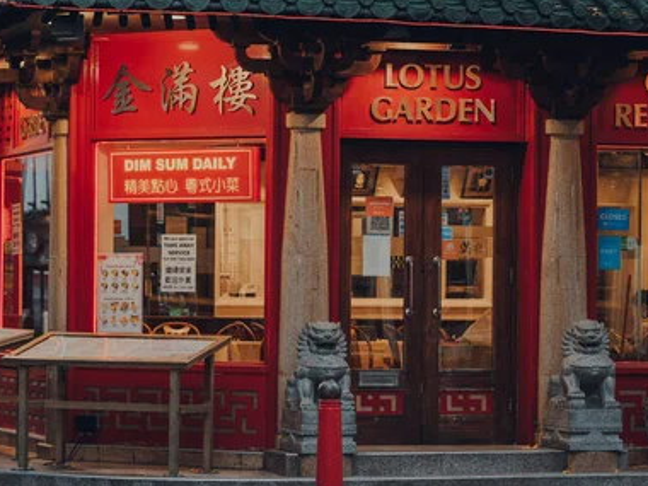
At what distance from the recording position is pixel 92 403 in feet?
57.9

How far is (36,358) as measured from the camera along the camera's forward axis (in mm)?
17549

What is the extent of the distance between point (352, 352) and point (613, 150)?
120 inches

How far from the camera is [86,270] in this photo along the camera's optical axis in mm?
19328

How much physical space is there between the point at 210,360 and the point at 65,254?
2326 millimetres

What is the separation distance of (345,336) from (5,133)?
5111 millimetres

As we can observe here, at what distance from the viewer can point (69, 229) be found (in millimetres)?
19420

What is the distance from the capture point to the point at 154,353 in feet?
58.0

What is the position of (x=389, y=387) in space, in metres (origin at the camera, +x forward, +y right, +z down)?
(19.15, 0.59, 1.31)

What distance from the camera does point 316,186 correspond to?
717 inches

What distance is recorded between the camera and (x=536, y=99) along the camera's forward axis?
18.8 m

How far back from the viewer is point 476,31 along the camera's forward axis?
18.2m

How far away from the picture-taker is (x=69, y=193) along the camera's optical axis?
19418 millimetres

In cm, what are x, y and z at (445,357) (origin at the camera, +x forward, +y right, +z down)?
(1932, 111, 104)

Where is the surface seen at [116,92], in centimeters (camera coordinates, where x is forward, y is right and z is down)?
(1924, -189, -137)

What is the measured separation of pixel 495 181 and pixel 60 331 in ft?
13.8

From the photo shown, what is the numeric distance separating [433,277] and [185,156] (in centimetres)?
251

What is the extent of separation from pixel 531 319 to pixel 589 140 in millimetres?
1734
